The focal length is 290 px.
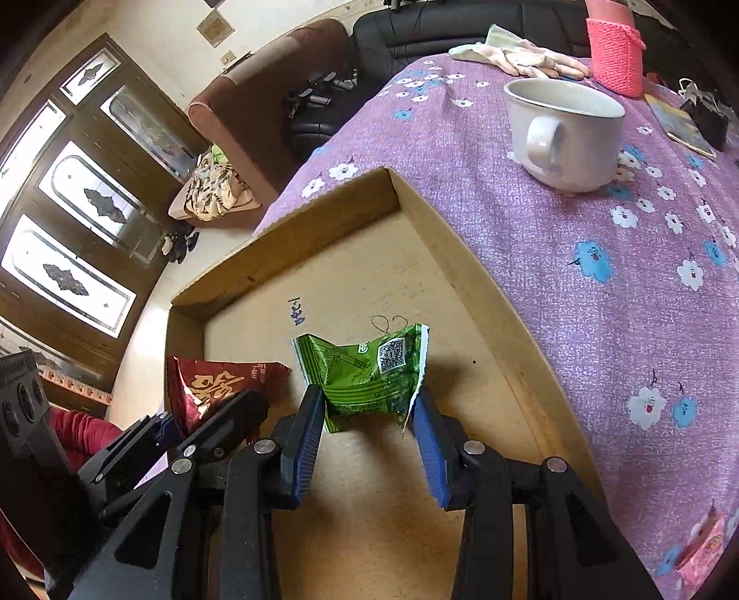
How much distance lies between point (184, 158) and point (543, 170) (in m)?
3.285

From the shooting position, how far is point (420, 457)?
0.122 meters

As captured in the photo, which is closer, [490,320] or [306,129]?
[490,320]

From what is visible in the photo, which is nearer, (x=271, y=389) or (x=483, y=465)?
(x=483, y=465)

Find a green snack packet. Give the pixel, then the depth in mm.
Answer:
(365,374), 113 mm

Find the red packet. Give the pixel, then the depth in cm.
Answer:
(208, 382), 13.5 cm

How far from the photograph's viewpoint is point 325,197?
17.6 cm

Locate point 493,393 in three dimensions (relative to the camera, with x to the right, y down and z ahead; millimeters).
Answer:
(62, 36, 123)

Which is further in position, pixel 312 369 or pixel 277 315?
pixel 277 315

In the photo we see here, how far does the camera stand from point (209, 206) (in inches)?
55.94

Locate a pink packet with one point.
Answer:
(701,549)

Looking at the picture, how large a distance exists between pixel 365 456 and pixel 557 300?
13.0cm

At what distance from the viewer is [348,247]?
0.196 meters

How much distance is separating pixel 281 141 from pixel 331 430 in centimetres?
127.3

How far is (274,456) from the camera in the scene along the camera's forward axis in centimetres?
7.3

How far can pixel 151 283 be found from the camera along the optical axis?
2267mm

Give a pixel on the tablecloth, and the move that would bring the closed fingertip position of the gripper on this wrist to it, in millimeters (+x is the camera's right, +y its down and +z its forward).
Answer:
[578, 258], offset (123, -71, -1)

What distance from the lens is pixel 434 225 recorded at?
144 millimetres

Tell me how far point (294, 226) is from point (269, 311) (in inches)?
2.48

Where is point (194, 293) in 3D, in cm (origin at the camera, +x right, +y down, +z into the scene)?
(-13.8, -2.0, 19.9)

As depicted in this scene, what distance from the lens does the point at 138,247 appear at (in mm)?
2052
